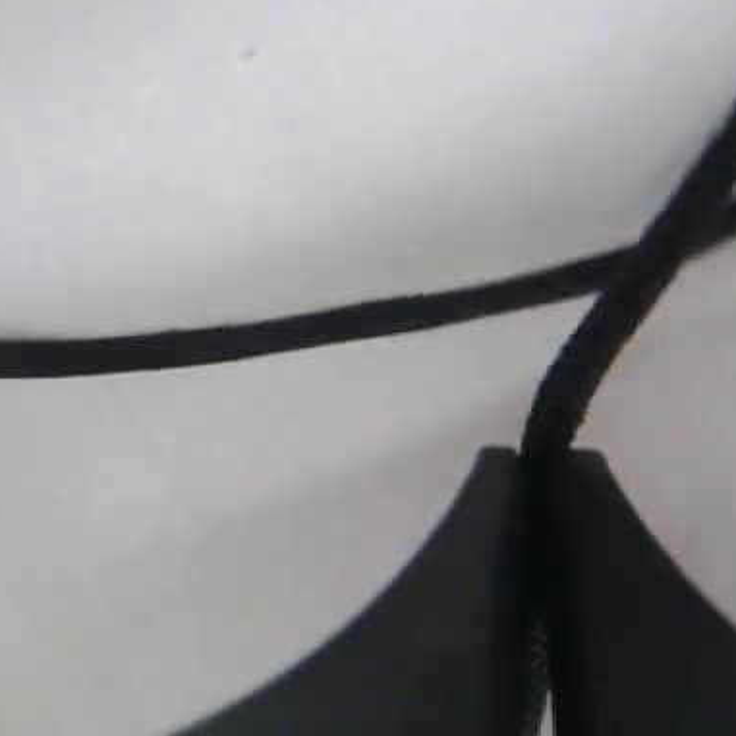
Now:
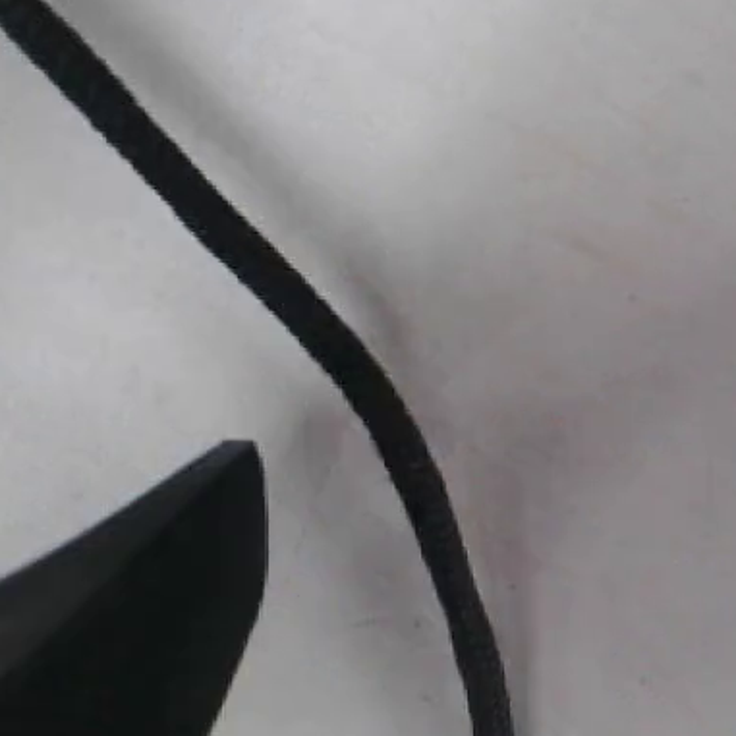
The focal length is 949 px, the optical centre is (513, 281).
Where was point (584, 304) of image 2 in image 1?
out of view
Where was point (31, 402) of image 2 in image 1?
out of view
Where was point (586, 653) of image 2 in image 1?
out of view
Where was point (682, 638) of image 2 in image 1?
out of view
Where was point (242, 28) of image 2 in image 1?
out of view
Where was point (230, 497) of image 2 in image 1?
on the gripper
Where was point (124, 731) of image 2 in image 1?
on the gripper
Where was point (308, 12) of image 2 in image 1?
out of view
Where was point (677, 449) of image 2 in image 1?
out of view
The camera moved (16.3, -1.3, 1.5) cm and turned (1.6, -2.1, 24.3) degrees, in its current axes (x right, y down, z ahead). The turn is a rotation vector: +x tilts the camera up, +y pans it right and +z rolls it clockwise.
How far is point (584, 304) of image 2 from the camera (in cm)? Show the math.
Same point in image 1: out of view, so can't triangulate
Depth by eye: about 15.1 cm
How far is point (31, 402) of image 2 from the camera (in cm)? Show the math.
Same point in image 1: out of view, so can't triangulate
Depth by eye: about 15.7 cm
